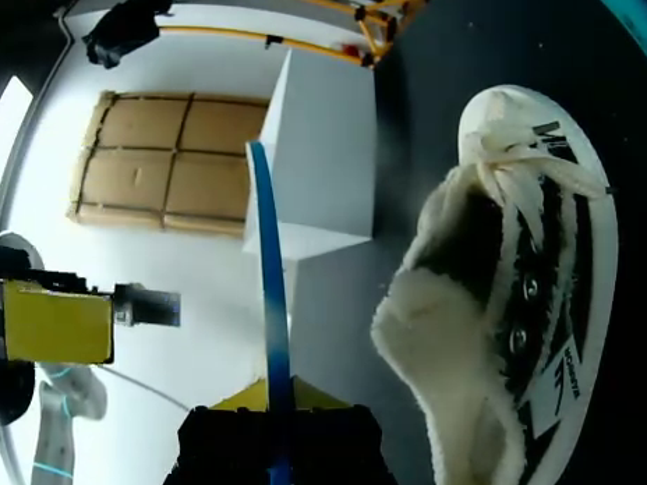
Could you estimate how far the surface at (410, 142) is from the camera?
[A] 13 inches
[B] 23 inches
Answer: [A]
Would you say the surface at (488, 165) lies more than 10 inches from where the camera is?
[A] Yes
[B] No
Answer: [B]
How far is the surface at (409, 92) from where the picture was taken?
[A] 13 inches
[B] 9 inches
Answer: [A]
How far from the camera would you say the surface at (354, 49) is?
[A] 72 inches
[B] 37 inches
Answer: [A]
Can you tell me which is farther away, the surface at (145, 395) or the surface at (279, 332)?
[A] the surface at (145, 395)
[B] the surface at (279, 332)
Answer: [A]
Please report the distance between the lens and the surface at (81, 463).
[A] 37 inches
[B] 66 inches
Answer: [A]
